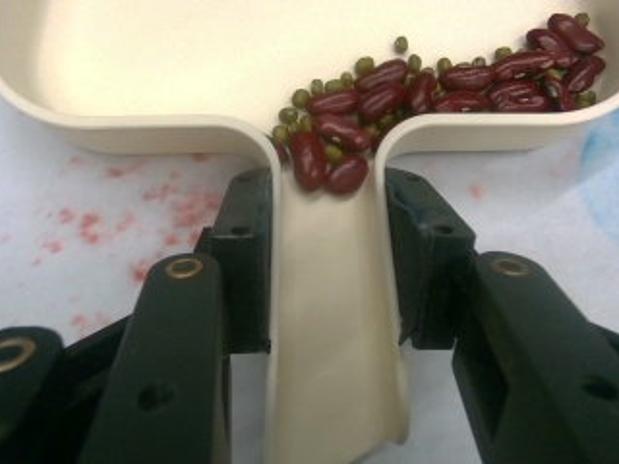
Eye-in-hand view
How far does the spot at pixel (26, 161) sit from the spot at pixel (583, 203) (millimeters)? I get 159 millimeters.
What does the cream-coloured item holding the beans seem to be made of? Smooth plastic, it seems.
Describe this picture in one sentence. Two dark gripper fingers are around the narrow channel of a cream-coloured scoop or tray that holds dark red beans and small green beans, above a pale surface with red and blue marks.
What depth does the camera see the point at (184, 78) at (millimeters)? I'd say 117 millimeters.
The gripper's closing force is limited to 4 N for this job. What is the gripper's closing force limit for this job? The closing force limit is 4 N.
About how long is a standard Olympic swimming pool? An Olympic swimming pool is 50 metres long.
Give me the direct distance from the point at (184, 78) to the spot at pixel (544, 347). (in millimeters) roughly 108 millimeters
